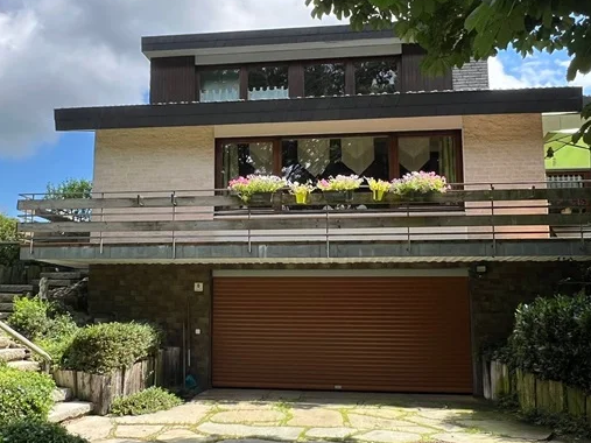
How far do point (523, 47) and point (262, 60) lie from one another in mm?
8840

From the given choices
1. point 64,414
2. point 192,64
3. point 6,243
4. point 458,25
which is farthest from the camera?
point 192,64

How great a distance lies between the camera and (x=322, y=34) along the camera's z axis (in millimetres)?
12653

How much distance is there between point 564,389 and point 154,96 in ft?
33.3

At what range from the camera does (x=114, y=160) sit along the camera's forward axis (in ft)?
38.4

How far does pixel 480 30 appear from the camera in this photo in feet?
10.5

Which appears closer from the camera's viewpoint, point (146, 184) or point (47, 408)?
point (47, 408)

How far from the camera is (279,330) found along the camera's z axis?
441 inches

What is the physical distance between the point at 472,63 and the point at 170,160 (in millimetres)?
7133

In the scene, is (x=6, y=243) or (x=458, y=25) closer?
(x=458, y=25)

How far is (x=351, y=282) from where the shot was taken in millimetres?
11262

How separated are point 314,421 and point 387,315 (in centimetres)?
385

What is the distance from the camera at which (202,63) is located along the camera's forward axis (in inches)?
514

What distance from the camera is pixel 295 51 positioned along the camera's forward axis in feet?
42.1

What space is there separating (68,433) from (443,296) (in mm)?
7978

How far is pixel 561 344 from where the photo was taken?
7.58 meters

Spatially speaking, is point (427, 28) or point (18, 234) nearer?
point (427, 28)

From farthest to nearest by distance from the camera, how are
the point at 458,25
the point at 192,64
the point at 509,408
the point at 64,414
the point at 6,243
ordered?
the point at 192,64 → the point at 6,243 → the point at 509,408 → the point at 64,414 → the point at 458,25

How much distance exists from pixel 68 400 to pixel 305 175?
22.4 feet

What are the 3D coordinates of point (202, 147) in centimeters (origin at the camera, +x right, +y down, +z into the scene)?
(-206, -162, 1181)

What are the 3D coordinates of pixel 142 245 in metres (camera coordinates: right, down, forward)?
(-2.85, 0.45, 9.87)

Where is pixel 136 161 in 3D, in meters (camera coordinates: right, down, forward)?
(-3.51, -1.32, 11.71)

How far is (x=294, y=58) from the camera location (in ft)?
42.4
